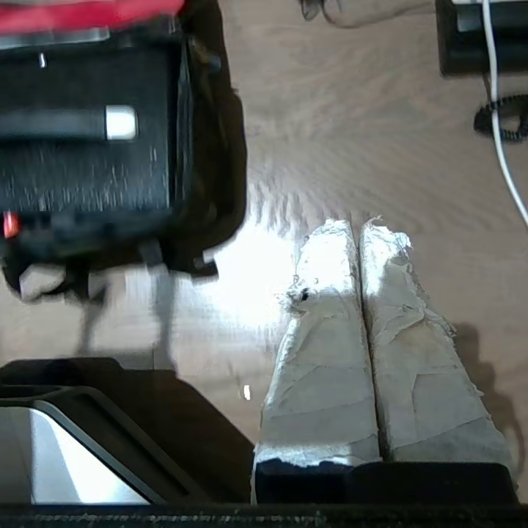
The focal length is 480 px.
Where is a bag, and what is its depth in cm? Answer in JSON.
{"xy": [59, 167], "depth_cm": 47.9}
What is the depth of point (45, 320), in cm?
62.1
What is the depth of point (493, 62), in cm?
54.3
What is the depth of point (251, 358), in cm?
60.6
